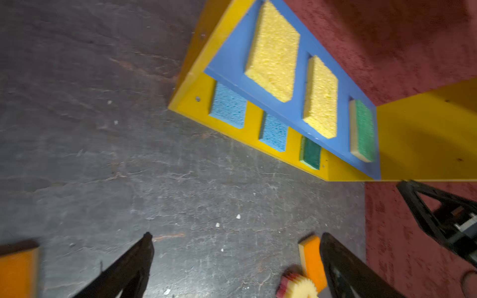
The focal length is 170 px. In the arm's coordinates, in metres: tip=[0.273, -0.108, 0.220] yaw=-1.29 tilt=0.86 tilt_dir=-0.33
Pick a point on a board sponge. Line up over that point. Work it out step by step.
Board sponge: pixel (274, 49)
Where the gripper would land: (160, 207)
Error right in the image ~ 0.101 m
Error up in the image ~ 0.204 m
Image right, in the arm's axes = (cos(yaw), sin(yaw)) = (cos(-1.29), sin(-1.29)) = (0.277, -0.961)
Image up, in the arm's axes = (-sin(yaw), cos(yaw)) = (0.961, 0.277)
Move = error right * image right + error up * image up = 0.101 * (0.277, -0.961) + 0.204 * (0.961, 0.277) = (0.224, -0.041) m
New position = tip + move = (0.273, -0.108) + (0.224, -0.041) = (0.497, -0.149) m
Distance to move = sqrt(0.224**2 + (-0.041)**2) = 0.228 m
Already lined up (within 0.02 m)? 0.228 >= 0.02, so no
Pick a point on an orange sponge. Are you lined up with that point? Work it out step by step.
Orange sponge: pixel (312, 264)
Where the gripper would land: (160, 207)
Error right in the image ~ 0.359 m
Error up in the image ~ -0.151 m
Image right, in the arm's axes = (cos(yaw), sin(yaw)) = (cos(-1.29), sin(-1.29)) = (0.277, -0.961)
Image up, in the arm's axes = (-sin(yaw), cos(yaw)) = (0.961, 0.277)
Move = error right * image right + error up * image up = 0.359 * (0.277, -0.961) + (-0.151) * (0.961, 0.277) = (-0.046, -0.387) m
New position = tip + move = (0.273, -0.108) + (-0.046, -0.387) = (0.227, -0.495) m
Distance to move = sqrt((-0.046)**2 + (-0.387)**2) = 0.390 m
Lined up (within 0.02 m)? 0.390 >= 0.02, so no
